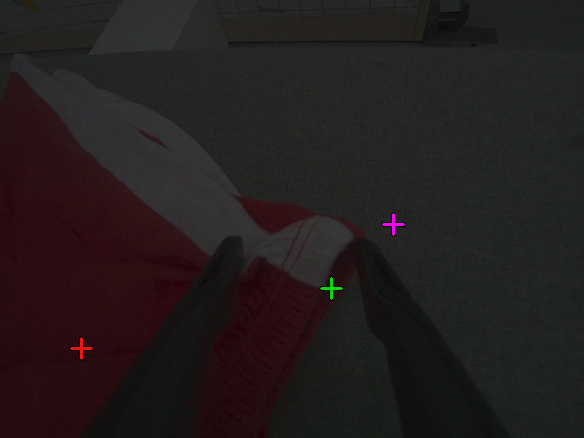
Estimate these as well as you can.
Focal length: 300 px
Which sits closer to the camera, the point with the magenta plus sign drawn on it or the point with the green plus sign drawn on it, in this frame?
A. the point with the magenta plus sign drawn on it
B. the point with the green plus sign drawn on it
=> B.
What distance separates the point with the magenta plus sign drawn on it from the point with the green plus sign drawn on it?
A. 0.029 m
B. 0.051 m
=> B.
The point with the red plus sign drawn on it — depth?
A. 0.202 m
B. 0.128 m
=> B.
